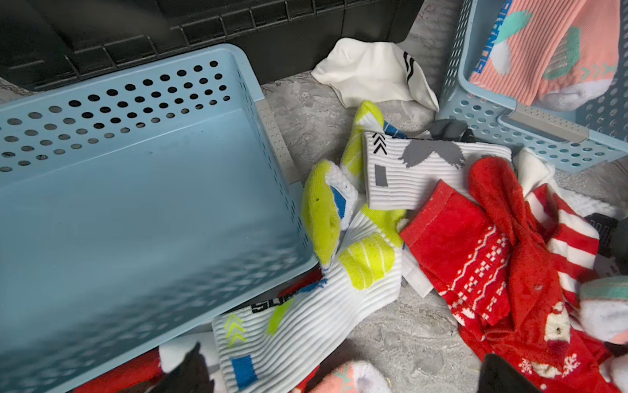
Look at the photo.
Of the spot at pixel (325,68) and the blue basket at pixel (111,90), nearest the camera position is the blue basket at pixel (111,90).
The spot at pixel (20,320) appears at a camera distance of 288mm.
As far as I can tell, the spot at pixel (230,230) is 318mm from the camera.
The camera is separated from the spot at pixel (441,143) by 308mm.
In the real scene, the blue basket at pixel (111,90) and the spot at pixel (493,33) are separated by 394mm, point to point.
The 3D distance between the spot at pixel (20,320) and the spot at pixel (441,143) comes to 423mm.
Seen from the camera, the spot at pixel (152,269) lies at a depth of 306mm.
